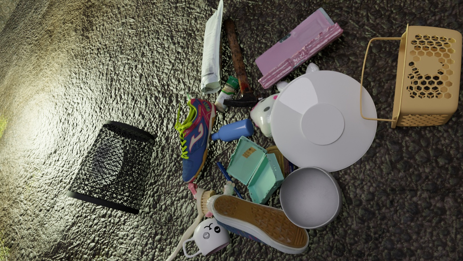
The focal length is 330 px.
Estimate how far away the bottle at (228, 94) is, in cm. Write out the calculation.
Edge pixels: (236, 78), (217, 110)
Real size ~ 10.8 cm
Size in the image = sqrt((236 - 217)**2 + (110 - 78)**2) = 37 px
Depth = focal length * real size / size in the image = 330 * 10.8 / 37 = 96.3 cm
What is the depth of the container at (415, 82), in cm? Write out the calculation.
Edge pixels: (407, 24), (407, 126)
Real size ~ 20.5 cm
Size in the image = 126 - 24 = 102 px
Depth = focal length * real size / size in the image = 330 * 20.5 / 102 = 66.3 cm
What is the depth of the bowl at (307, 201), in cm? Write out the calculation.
Edge pixels: (279, 196), (342, 196)
Real size ~ 13.8 cm
Size in the image = 342 - 279 = 63 px
Depth = focal length * real size / size in the image = 330 * 13.8 / 63 = 72.3 cm
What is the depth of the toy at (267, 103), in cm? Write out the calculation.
Edge pixels: (312, 62), (262, 133)
Real size ~ 21.3 cm
Size in the image = sqrt((312 - 262)**2 + (133 - 62)**2) = 87 px
Depth = focal length * real size / size in the image = 330 * 21.3 / 87 = 80.8 cm
